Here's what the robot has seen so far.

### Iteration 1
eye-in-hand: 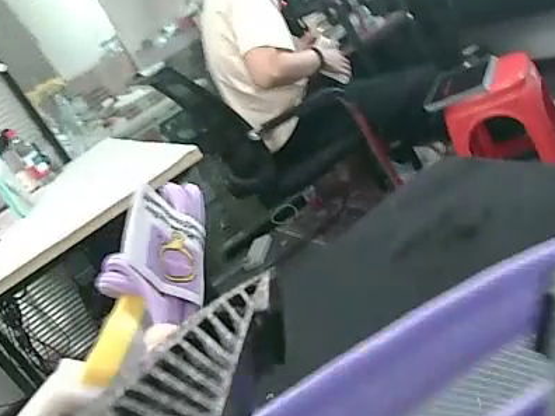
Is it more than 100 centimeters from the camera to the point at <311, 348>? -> no

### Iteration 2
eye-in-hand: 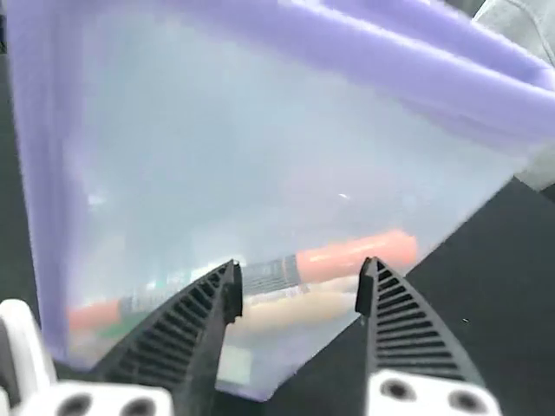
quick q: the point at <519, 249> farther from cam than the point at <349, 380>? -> yes

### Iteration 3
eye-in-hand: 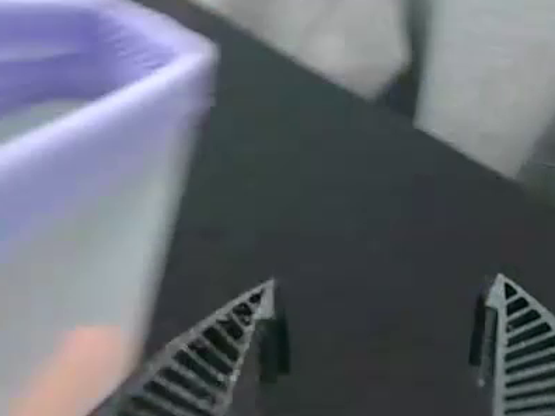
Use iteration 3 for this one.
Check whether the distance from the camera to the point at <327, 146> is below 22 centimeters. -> no
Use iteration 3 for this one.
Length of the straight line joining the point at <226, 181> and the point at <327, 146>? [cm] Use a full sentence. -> The point at <226, 181> and the point at <327, 146> sit about 8.1 centimeters from each other.
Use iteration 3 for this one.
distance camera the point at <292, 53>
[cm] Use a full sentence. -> The camera's distance to the point at <292, 53> comes out to 51.8 centimeters.
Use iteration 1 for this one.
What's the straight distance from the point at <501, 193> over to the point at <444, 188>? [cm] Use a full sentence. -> Measured point to point, the point at <501, 193> and the point at <444, 188> are 6.8 centimeters apart.
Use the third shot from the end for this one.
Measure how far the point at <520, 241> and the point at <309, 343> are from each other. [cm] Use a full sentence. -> The Euclidean distance from the point at <520, 241> to the point at <309, 343> measures 18.9 centimeters.
